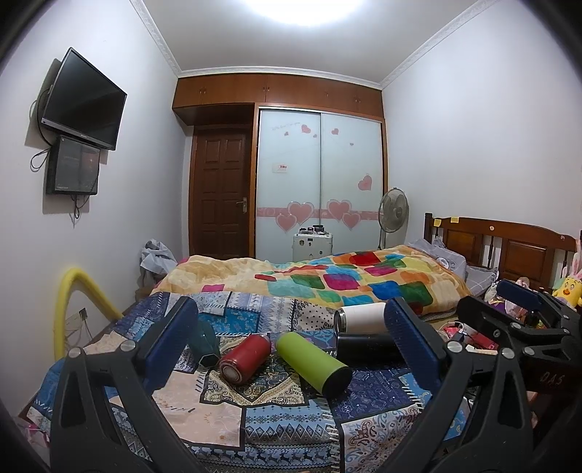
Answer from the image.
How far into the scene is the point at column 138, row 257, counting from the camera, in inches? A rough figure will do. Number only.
64
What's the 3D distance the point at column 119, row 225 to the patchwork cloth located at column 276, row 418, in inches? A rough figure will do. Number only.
67
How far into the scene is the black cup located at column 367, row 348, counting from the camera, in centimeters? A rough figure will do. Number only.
38
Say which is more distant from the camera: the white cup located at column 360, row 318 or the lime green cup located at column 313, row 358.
white cup
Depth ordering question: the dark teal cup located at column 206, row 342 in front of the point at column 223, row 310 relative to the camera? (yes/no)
Yes
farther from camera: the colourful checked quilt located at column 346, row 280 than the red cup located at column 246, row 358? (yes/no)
Yes
